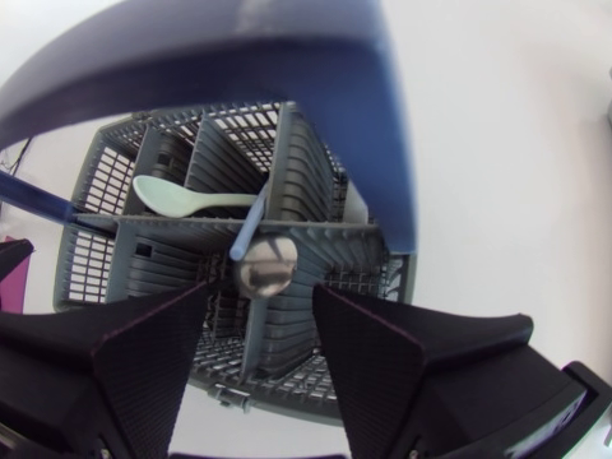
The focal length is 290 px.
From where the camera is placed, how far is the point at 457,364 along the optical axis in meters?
0.047

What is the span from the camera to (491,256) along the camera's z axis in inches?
7.53

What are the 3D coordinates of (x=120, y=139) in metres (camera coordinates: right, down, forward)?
(-0.149, -0.073, 0.192)

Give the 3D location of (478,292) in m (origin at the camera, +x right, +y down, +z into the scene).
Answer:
(0.132, 0.048, 0.188)

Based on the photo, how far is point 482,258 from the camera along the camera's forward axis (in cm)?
19.3

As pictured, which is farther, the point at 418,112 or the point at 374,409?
the point at 418,112

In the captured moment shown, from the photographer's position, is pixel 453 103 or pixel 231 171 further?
pixel 453 103

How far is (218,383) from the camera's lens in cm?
10.9

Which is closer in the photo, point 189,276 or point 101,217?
point 101,217

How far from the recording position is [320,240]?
0.129 meters

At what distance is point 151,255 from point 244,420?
6.35 inches

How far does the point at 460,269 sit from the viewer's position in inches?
7.74

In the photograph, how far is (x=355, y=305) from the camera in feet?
0.277

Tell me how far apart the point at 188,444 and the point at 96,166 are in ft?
0.901

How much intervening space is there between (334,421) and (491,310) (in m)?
0.157

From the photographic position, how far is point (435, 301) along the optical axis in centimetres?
19.7

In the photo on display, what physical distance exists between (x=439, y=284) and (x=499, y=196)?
89 millimetres

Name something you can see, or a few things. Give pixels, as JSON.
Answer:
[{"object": "white plastic spoon", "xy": [180, 193]}]
